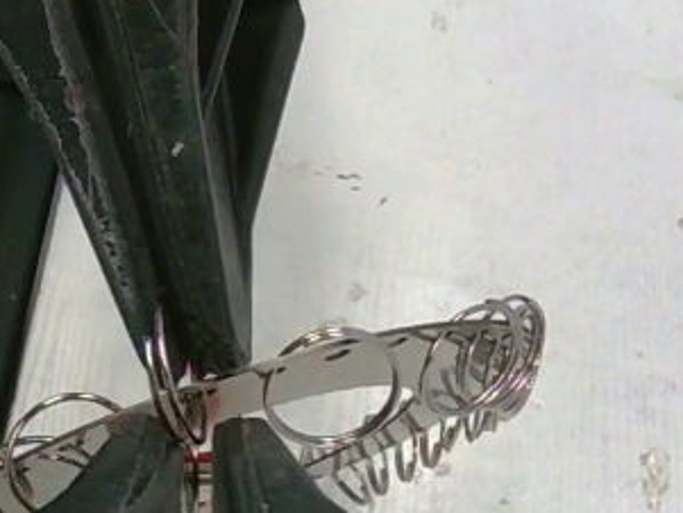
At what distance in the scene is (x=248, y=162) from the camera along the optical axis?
0.17 m

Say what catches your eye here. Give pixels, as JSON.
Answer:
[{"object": "keyring", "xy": [325, 375]}, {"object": "red-tagged key", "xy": [189, 448]}]

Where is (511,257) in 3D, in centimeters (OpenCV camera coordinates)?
(6.2, 0.1, 38.3)

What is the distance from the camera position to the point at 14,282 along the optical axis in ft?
1.15

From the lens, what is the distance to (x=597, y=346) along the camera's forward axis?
37.2 cm

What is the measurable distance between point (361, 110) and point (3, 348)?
0.550ft

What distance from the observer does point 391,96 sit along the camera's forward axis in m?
0.40

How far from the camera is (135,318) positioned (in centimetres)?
13.9

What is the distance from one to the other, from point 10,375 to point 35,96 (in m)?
0.23

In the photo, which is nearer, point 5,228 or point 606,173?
point 5,228

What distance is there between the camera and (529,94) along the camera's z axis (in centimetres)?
41.4

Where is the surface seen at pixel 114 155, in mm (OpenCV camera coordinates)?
(-32, -14, 136)

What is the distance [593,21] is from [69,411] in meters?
0.27

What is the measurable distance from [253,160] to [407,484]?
19.9cm

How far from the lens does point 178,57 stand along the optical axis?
0.439ft

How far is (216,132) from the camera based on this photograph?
150mm

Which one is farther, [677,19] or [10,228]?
[677,19]

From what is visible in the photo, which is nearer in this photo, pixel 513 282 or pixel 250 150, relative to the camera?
pixel 250 150
